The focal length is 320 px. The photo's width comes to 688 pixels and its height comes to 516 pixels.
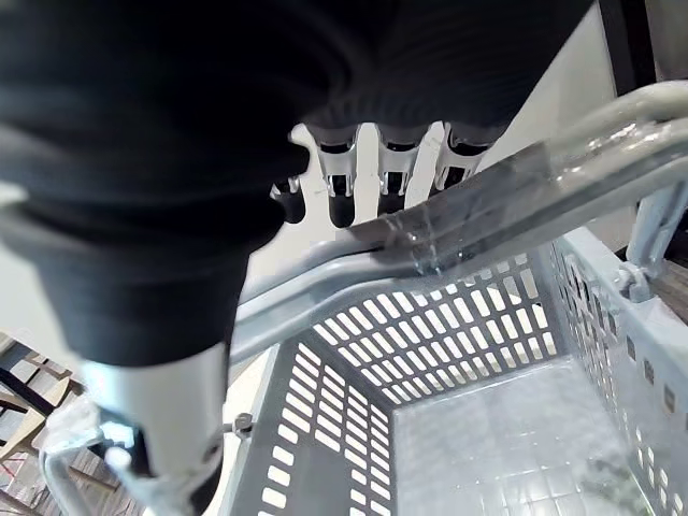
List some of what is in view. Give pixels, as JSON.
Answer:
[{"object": "silver metal handle", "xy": [506, 198]}]

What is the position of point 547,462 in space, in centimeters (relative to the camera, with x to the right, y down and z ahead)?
(18.0, 16.3, 27.4)

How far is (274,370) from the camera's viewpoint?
27.1 centimetres

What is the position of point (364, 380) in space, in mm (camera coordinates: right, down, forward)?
(33, 119, 354)

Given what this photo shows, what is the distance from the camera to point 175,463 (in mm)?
78

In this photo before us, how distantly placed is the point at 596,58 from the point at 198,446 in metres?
0.720

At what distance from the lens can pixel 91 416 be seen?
14.4 cm

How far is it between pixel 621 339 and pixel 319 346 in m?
0.228

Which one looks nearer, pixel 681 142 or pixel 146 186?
pixel 146 186

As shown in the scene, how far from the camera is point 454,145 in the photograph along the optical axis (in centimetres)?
12.0

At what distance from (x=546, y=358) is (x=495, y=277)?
112 millimetres

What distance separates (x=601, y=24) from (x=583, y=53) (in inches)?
1.82

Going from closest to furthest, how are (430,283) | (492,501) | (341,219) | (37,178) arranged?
(37,178) → (430,283) → (341,219) → (492,501)

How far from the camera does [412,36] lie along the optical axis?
0.056 m

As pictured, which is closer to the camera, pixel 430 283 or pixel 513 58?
pixel 513 58

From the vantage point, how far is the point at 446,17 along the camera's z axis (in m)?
0.054

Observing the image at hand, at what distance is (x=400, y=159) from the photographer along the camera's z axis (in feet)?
0.466

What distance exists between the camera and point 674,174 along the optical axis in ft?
0.273
